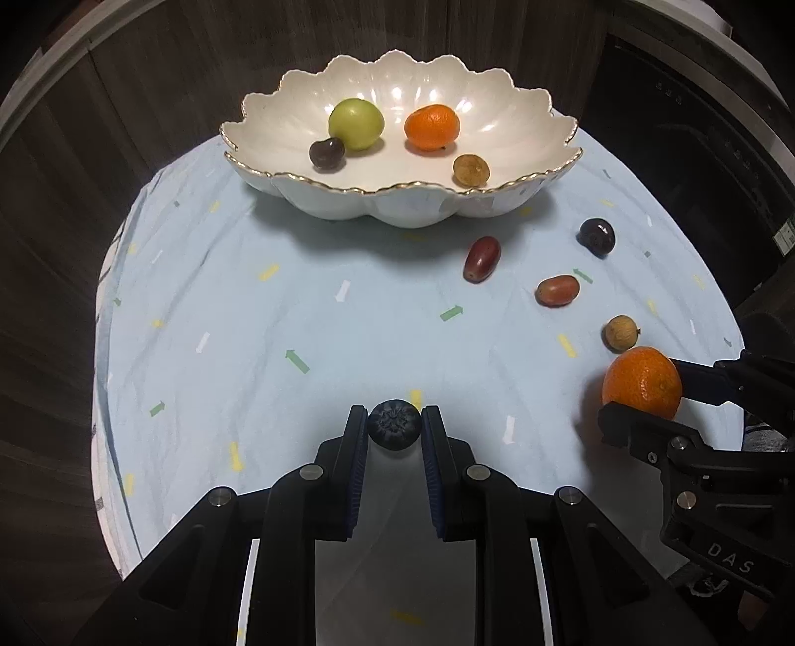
> I need the 3D location of the dark blueberry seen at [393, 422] in the camera's coordinate frame (x right, y forward, z up). What is it in centimetres?
(0.0, 11.6, -3.3)
> Express the location of the dark cherry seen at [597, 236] relative to the camera as a 3D vector in centimetres, with the axes being x right, y forward, z up.
(14.9, 17.8, 7.4)
